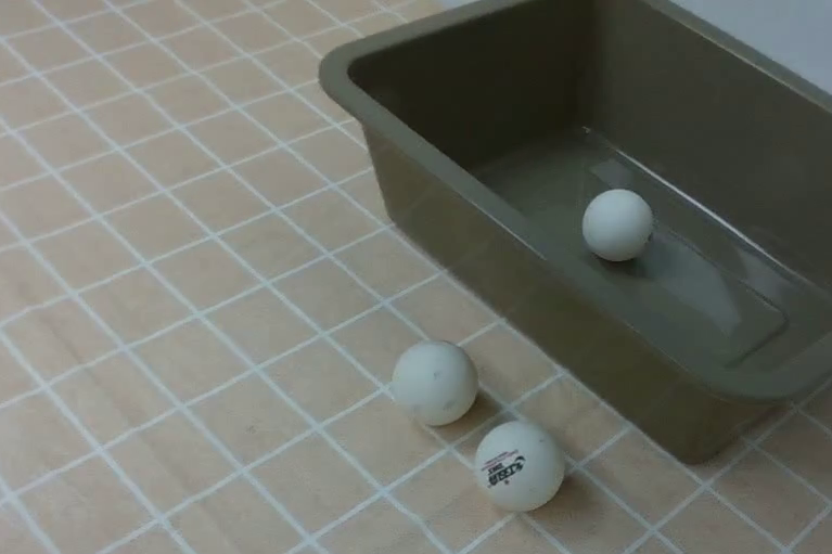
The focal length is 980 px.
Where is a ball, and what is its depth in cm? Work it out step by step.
Pixel: (516, 453)
Edge pixels: (494, 428), (544, 504)
Size in pixels = √((544 − 494)² + (504 − 428)²) = 91 px
Actual size ≈ 4.0 cm
Distance = focal length × actual size ÷ size in pixels = 980 × 4.0 ÷ 91 = 43.1 cm
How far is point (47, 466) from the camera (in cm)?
43.4
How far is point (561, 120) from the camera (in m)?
0.634
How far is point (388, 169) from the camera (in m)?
0.525
